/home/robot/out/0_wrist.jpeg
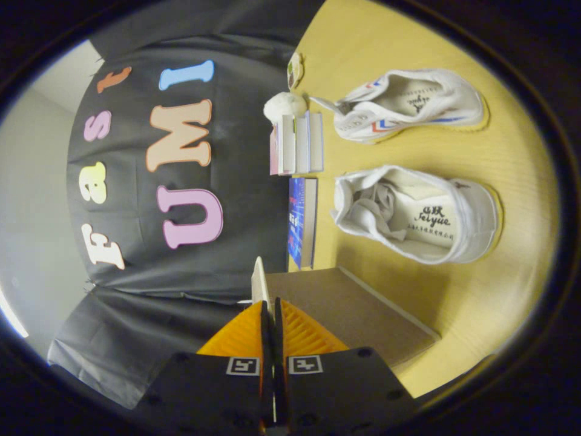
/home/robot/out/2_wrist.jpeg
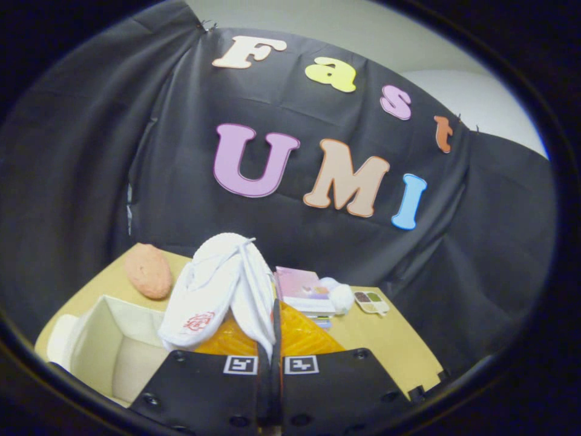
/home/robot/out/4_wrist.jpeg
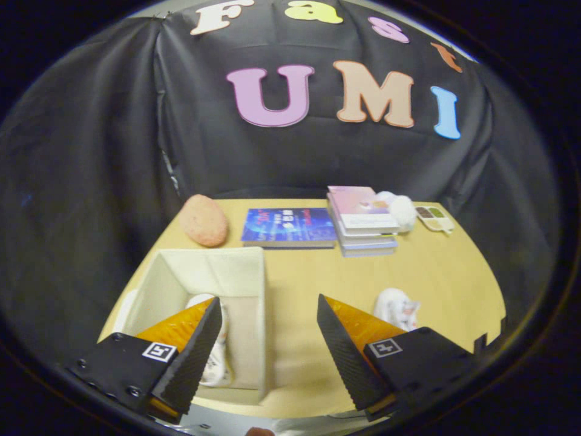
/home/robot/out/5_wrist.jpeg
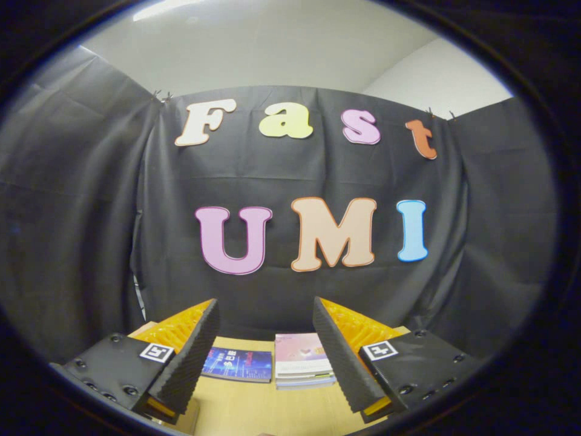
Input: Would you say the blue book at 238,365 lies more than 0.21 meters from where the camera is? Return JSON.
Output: {"value": true}
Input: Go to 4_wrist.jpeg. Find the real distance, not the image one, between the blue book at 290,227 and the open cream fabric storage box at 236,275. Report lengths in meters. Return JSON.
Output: {"value_m": 0.242}
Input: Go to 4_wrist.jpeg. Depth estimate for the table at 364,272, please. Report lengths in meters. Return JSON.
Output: {"value_m": 0.452}
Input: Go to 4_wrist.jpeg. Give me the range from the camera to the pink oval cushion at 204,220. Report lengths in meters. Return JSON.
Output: {"value_m": 0.514}
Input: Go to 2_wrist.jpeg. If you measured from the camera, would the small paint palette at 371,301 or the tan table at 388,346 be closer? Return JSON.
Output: {"value": "tan table"}
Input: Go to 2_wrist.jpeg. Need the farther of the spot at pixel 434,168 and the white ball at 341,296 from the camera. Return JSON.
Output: {"value": "spot at pixel 434,168"}
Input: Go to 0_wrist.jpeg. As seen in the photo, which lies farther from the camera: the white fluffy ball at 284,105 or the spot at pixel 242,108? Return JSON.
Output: {"value": "spot at pixel 242,108"}
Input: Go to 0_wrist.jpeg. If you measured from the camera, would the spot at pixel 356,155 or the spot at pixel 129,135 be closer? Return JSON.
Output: {"value": "spot at pixel 356,155"}
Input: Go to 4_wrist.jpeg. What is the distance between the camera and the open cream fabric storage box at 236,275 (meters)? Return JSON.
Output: {"value_m": 0.340}
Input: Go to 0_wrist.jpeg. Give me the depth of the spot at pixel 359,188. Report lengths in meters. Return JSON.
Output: {"value_m": 0.217}
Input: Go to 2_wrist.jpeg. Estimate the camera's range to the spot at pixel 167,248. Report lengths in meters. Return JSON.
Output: {"value_m": 0.750}
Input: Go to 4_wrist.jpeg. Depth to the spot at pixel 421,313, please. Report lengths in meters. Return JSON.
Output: {"value_m": 0.320}
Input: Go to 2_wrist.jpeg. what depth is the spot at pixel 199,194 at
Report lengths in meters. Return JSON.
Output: {"value_m": 0.720}
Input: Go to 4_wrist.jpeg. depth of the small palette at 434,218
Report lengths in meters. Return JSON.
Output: {"value_m": 0.623}
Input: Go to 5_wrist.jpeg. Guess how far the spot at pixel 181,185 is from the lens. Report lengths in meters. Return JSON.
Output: {"value_m": 0.757}
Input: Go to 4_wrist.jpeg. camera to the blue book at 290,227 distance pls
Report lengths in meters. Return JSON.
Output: {"value_m": 0.543}
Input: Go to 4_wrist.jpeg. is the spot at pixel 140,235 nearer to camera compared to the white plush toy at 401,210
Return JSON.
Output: {"value": false}
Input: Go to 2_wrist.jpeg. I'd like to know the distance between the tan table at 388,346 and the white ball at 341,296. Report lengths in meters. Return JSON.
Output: {"value_m": 0.275}
